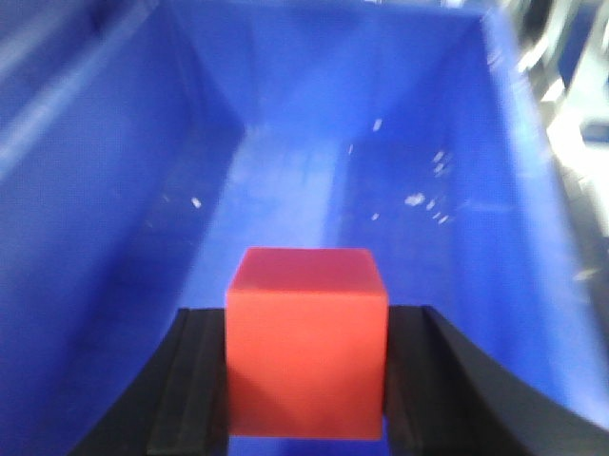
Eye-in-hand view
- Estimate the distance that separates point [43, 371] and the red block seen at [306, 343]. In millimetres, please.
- That's roughly 333 mm.
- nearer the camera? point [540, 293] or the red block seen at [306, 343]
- I'd say the red block seen at [306, 343].
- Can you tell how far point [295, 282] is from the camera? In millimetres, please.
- About 102 mm from the camera.
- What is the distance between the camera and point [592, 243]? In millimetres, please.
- Point [592, 243] sits about 458 mm away.
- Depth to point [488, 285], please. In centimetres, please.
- 33.9 cm from the camera.
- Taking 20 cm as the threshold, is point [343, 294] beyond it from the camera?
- Nope
